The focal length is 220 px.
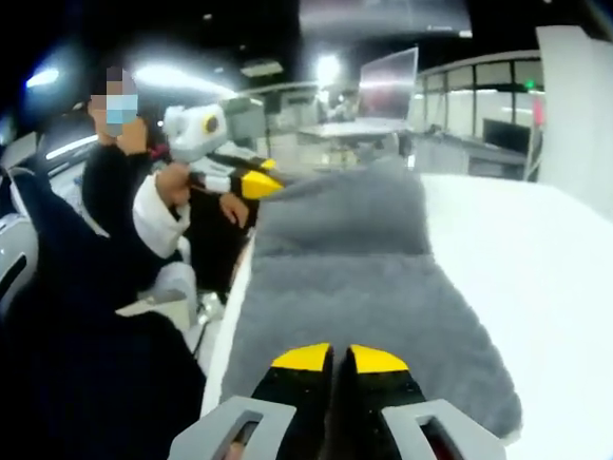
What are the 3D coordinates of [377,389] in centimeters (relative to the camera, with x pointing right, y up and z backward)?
(2.4, -5.7, -6.2)

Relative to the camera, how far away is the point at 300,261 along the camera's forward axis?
0.706 ft

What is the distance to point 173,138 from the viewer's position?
0.245 metres

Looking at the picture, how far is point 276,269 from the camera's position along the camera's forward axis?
0.210 m

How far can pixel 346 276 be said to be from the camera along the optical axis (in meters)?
0.187

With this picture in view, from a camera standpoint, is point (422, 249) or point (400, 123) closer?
point (422, 249)

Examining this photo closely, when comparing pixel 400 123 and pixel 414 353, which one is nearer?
pixel 414 353

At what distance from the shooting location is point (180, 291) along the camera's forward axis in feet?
1.177

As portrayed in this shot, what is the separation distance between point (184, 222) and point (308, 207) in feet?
0.795

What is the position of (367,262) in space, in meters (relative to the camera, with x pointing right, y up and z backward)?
(0.057, -0.030, -0.201)

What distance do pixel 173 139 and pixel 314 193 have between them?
0.207 m

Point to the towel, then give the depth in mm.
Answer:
(350, 287), 174 mm

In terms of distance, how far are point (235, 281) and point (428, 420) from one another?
231mm

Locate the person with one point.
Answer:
(97, 296)

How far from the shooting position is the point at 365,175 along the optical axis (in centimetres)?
22.0

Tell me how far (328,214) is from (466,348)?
0.172 meters

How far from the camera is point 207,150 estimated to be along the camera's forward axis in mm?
276

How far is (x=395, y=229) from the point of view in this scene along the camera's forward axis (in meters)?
0.205
